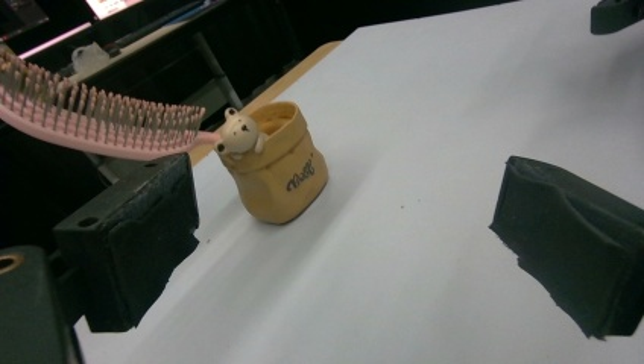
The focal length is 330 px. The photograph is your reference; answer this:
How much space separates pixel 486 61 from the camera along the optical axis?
0.38 metres

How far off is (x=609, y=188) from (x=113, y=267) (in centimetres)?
26.5

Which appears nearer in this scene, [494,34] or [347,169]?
[347,169]

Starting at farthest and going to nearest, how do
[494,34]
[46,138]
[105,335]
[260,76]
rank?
1. [260,76]
2. [494,34]
3. [105,335]
4. [46,138]

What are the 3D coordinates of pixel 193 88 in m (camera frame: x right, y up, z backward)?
(-0.685, 0.500, -1.754)

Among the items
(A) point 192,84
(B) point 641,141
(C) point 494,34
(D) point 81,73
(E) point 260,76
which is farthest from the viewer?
(E) point 260,76

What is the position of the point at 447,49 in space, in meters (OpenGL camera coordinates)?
(0.165, 0.176, -0.433)

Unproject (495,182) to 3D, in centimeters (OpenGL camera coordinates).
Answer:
(12.8, 0.0, -24.1)

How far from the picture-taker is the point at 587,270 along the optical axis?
2.60 inches

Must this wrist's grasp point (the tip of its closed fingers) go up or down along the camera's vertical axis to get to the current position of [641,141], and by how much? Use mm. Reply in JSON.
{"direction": "up", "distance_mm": 23}

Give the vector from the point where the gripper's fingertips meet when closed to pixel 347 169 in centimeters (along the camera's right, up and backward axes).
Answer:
(1.9, 0.8, -21.0)

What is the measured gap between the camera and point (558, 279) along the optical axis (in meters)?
0.07

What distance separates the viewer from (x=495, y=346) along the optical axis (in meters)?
0.16

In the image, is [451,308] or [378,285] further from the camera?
[378,285]

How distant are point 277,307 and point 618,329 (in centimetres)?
19.5

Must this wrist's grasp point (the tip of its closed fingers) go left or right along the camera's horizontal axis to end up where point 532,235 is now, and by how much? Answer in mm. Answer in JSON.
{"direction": "right", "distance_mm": 47}

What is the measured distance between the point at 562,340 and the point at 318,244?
0.16 meters

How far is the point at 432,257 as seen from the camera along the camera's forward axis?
0.21 meters

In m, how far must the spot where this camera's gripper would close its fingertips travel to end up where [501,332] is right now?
0.13

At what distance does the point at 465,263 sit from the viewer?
0.666 feet

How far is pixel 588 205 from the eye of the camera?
6.6 cm

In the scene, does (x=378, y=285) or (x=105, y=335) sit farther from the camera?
(x=105, y=335)

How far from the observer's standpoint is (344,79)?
482 mm

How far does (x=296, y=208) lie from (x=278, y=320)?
0.309 feet

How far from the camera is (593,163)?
0.737ft

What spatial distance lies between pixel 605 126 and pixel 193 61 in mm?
1819

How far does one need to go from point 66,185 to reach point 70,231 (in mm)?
1648
